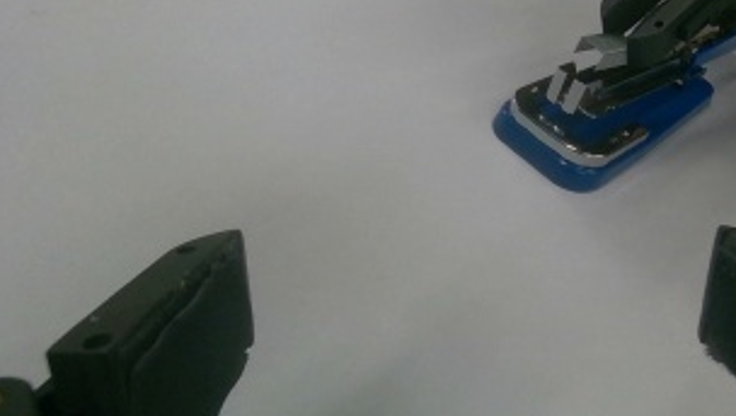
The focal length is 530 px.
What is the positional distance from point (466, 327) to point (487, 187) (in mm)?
68

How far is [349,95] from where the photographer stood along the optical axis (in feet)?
0.807

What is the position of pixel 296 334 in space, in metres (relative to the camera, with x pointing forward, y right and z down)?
(0.162, -0.021, 0.039)

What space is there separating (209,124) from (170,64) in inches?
1.80

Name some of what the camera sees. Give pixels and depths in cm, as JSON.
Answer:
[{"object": "stapler", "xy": [606, 129], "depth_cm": 22.2}]

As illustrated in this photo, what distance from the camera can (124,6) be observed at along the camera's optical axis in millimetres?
275

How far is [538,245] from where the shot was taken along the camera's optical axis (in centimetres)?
19.5

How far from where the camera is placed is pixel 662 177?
23.0 centimetres

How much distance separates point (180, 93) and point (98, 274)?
3.71 inches

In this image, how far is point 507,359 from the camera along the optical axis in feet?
0.531

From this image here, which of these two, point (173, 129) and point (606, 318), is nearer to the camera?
point (606, 318)

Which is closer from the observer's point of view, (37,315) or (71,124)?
(37,315)

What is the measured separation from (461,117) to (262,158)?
93 millimetres

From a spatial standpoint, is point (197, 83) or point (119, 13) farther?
point (119, 13)

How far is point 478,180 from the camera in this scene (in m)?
0.216

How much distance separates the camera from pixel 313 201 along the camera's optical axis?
0.199 meters

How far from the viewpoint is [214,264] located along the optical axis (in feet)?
0.271

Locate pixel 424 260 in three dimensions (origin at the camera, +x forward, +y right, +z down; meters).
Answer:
(0.185, 0.021, 0.018)
